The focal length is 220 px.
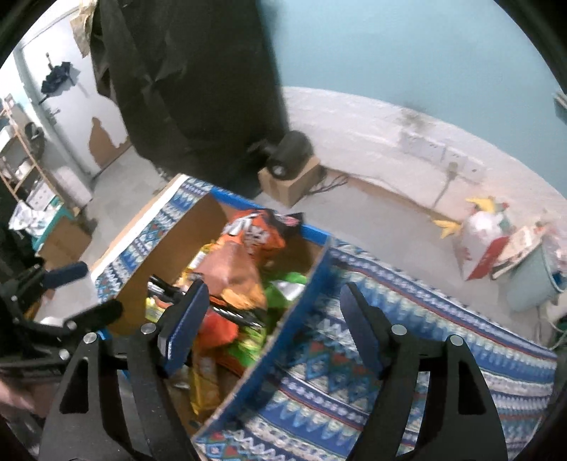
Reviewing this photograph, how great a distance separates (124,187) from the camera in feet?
4.676

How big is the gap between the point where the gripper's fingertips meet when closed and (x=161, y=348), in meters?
0.078

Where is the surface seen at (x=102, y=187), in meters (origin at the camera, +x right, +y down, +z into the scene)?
(-1.595, -0.389, 1.546)

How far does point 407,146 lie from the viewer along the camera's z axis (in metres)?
0.640

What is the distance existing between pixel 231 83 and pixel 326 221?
631mm

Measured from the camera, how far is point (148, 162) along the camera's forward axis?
1.549 meters

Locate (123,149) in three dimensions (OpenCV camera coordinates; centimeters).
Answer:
(-170.9, -90.9, 191.4)

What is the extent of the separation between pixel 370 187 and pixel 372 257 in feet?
2.272

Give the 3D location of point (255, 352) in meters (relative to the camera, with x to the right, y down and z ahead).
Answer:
(-0.021, 0.132, 0.210)

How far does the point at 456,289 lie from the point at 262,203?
2.948 feet

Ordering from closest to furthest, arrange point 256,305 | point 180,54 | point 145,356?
point 145,356 → point 256,305 → point 180,54

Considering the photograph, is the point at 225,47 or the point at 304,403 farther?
the point at 225,47

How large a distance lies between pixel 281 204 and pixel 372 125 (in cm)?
50.8

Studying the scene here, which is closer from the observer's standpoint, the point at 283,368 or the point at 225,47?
the point at 283,368

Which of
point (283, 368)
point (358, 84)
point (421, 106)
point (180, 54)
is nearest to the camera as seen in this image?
point (283, 368)

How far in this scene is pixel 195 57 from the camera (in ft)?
1.505

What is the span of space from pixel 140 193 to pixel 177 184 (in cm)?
100.0

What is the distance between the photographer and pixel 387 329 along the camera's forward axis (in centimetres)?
7.4

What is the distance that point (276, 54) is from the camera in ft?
2.153

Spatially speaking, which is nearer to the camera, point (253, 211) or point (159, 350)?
point (159, 350)

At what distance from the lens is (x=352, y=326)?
9.4cm

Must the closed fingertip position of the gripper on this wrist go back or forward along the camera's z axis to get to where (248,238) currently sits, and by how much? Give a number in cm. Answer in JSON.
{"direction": "forward", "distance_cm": 10.3}

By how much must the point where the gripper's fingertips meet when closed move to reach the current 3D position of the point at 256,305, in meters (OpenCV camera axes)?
(-0.018, 0.032, 0.060)

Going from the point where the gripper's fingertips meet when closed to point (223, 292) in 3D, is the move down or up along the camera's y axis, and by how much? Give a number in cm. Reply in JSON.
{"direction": "down", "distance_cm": 2.0}

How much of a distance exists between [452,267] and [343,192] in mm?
569

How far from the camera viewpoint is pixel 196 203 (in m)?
0.348

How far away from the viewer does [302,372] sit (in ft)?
0.803
